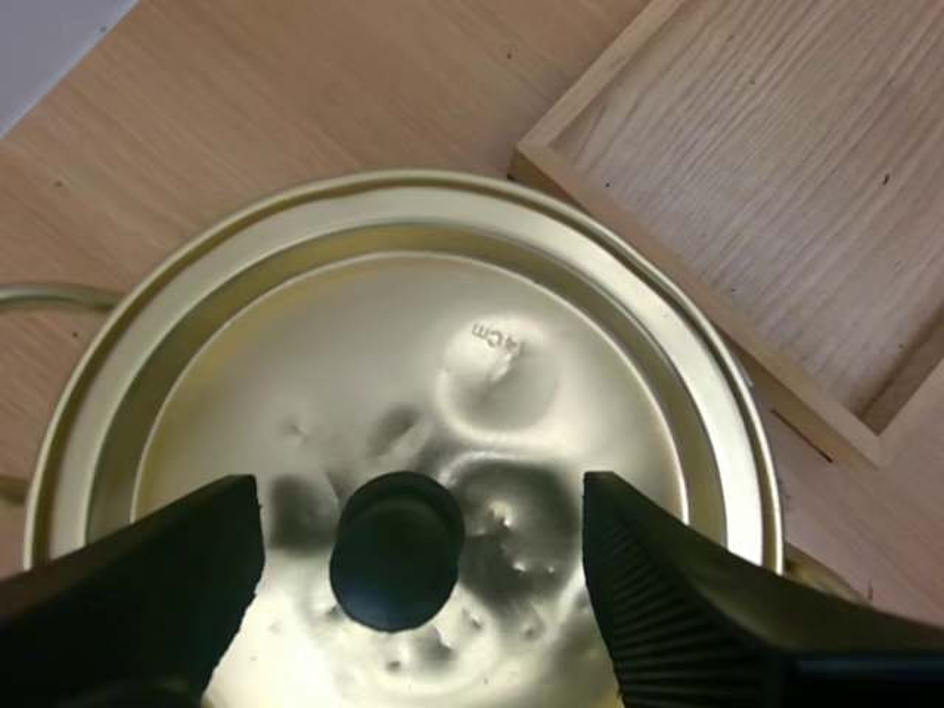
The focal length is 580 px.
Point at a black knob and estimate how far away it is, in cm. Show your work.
Pixel: (396, 550)
Edge pixels: (381, 629), (414, 472)
Size in the image = √((414 − 381)² + (629 − 472)²) = 160 px
Real size ≈ 2.9 cm
Distance from the camera = focal length × real size / size in the image = 580 × 2.9 / 160 = 10.5 cm
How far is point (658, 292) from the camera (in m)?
0.137
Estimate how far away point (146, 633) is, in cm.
8.4
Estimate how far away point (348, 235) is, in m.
0.137
